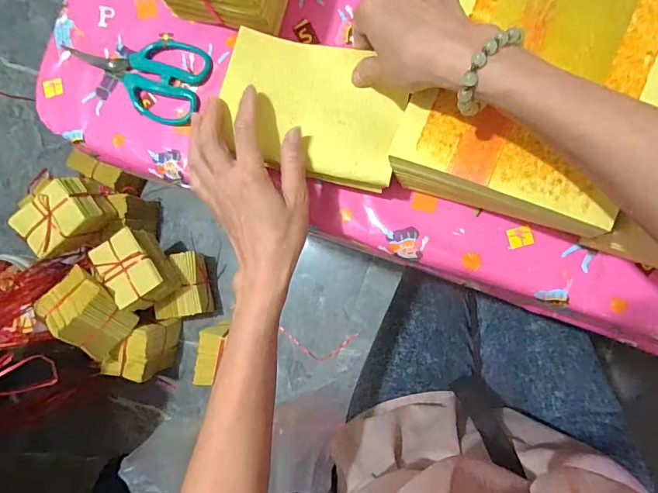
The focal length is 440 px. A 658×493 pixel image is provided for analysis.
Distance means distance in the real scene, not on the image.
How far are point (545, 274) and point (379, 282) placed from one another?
2.510 feet

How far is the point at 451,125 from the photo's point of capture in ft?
1.059

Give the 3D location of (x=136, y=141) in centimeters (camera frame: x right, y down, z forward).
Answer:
(-19.7, -10.8, 44.6)

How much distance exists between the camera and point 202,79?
44.1 centimetres

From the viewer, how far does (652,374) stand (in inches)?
35.50

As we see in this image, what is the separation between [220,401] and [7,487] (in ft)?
4.691

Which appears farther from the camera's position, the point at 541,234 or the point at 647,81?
the point at 541,234

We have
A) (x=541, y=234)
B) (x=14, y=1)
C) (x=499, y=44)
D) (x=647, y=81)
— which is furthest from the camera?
(x=14, y=1)

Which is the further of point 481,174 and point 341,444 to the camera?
point 341,444

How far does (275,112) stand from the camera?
1.250ft

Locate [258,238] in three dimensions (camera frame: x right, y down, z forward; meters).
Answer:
(-0.055, -0.006, 0.341)

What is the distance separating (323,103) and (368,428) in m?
0.362

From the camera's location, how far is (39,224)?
97.6cm

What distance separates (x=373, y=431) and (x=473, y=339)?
0.236m

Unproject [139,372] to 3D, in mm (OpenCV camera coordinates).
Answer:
(-466, 310, 1069)

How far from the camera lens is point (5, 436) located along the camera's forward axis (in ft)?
4.260

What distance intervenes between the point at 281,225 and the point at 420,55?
0.155 metres

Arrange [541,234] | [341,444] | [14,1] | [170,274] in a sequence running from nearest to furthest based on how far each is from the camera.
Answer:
[541,234] → [341,444] → [170,274] → [14,1]

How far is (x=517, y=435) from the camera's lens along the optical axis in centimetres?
46.0

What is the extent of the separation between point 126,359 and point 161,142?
2.666 ft

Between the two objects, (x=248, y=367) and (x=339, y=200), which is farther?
(x=339, y=200)

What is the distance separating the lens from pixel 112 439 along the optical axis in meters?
1.223

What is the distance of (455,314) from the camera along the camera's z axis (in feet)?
2.066
